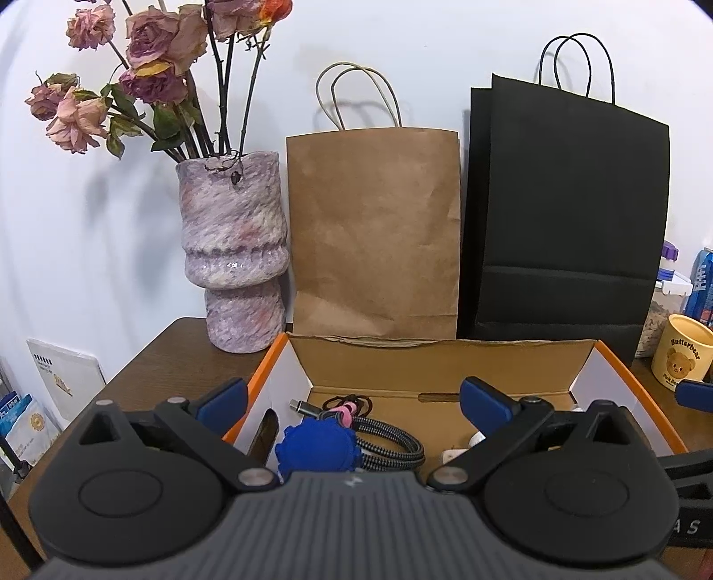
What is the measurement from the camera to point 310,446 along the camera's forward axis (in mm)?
188

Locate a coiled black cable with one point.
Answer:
(383, 441)

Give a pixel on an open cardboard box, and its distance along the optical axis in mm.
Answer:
[436,356], 308 mm

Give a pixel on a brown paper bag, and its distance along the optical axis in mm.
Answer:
(374, 232), 372 mm

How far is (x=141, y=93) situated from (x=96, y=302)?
0.542 meters

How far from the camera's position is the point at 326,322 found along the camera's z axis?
0.418 meters

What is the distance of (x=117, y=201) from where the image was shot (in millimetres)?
464

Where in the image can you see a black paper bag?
(562, 223)

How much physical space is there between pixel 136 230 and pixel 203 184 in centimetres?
28.3

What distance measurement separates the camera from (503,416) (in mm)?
97

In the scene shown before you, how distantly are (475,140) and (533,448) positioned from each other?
0.345m

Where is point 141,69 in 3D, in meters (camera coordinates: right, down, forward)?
(-0.181, -0.193, 0.188)

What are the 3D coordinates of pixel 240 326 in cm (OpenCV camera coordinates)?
(-14.0, 3.5, 38.9)

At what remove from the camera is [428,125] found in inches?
14.85

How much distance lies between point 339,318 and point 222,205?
196 mm

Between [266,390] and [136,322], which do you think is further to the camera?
[136,322]

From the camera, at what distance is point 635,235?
0.281 m

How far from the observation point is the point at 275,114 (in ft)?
1.281

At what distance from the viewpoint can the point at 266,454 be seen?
0.223 m

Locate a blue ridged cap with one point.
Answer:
(317, 451)

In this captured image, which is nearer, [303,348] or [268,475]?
[268,475]

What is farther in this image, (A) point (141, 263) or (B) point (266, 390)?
(A) point (141, 263)
